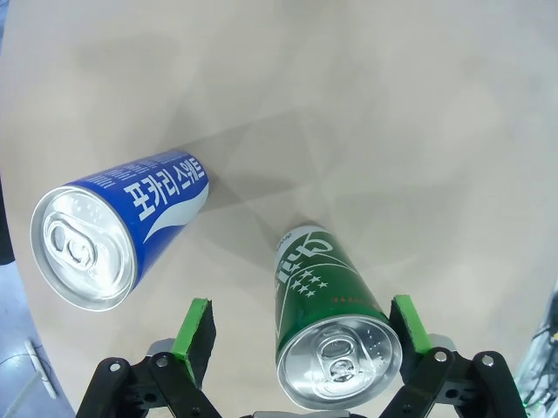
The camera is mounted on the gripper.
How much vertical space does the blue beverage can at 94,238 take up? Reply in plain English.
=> It stands 128 mm high.
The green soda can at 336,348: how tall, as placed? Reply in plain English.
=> It stands 129 mm high.
